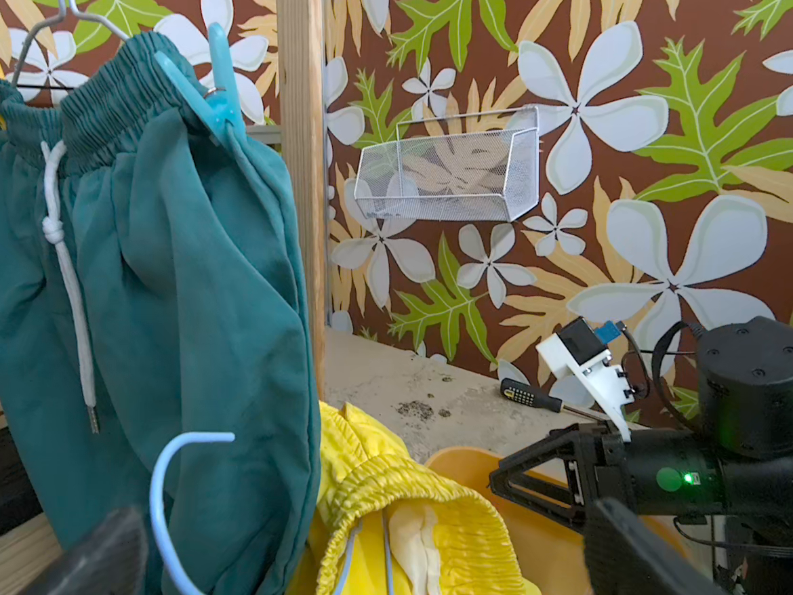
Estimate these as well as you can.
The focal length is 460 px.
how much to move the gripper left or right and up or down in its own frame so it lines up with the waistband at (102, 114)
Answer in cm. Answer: left by 14.2 cm, up by 4.7 cm
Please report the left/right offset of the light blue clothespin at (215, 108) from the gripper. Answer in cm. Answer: left by 6.9 cm
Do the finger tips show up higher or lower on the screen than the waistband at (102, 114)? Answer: lower
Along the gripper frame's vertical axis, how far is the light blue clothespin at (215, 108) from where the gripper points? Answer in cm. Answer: up by 5.6 cm
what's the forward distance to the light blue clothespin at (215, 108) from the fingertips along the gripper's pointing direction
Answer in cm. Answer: about 15.1 cm
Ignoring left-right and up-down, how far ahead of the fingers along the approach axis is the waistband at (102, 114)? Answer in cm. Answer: about 19.0 cm
